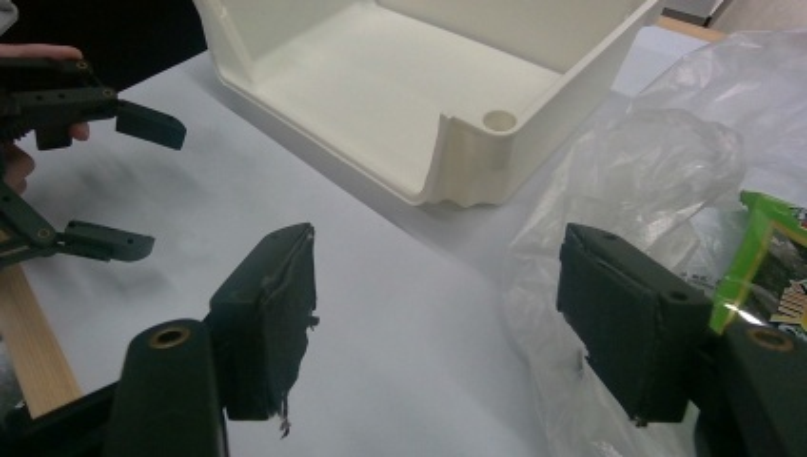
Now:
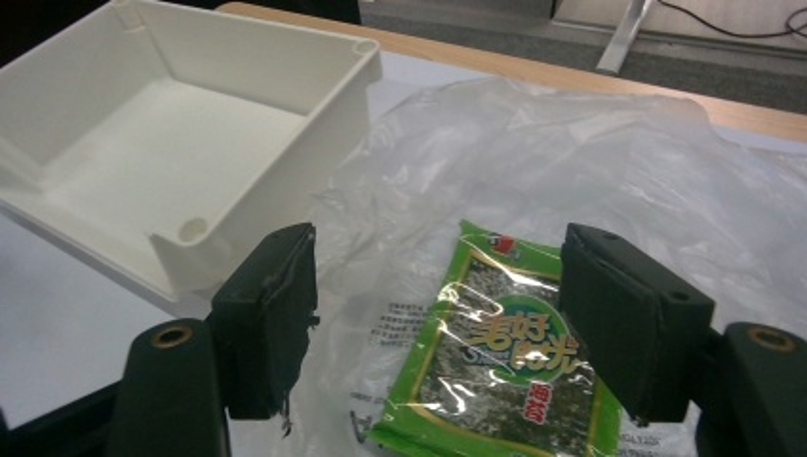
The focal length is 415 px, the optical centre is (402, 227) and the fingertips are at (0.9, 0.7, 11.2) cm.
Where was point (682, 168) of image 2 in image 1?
out of view
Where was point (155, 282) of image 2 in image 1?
[391, 180]
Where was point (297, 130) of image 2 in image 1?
[585, 61]
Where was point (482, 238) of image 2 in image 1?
[785, 213]
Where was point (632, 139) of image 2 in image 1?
out of view
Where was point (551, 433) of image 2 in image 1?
out of view
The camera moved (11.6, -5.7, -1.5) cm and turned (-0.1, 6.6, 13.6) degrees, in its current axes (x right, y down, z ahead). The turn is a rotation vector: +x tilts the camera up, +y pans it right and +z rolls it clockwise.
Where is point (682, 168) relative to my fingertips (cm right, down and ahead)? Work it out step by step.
In image 1: out of view, so can't triangulate
Depth by eye: about 23.0 cm
Right of the camera = (x - centre x) * depth / focal length = (682 - 402) * 23.0 / 415 = 15.5 cm
Down from the camera = (y - centre y) * depth / focal length = (168 - 227) * 23.0 / 415 = -3.3 cm
From the fingertips = (right, down, depth) - fingertips = (15.5, -3.3, 23.0) - (0.9, 0.7, 11.2) = (14.6, -4.0, 11.8) cm
Between the fingers? no
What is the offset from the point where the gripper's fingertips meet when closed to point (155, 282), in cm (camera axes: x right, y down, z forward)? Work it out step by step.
In image 1: (391, 180)
Lens distortion: small
Without the rotation = (391, 180) rotated by (0.1, -6.6, -13.6) degrees = (332, 188)
Disparity in x = 332 - 155 = 177 px
Pixels from centre = 332 - 402 = -70 px
Depth = (focal length * move right - pixels from centre * move ahead) / disparity = (415 * 11.6 - (-70) * (-1.5)) / 177 = (4814 - 105) / 177 = 4709 / 177 = 26.6 cm
Right of the camera: about -16.0 cm
Down from the camera: about 3.5 cm
From the fingertips = (right, down, depth) - fingertips = (-16.0, 3.5, 26.6) - (0.9, 0.7, 11.2) = (-16.9, 2.8, 15.4) cm
Between the fingers? no
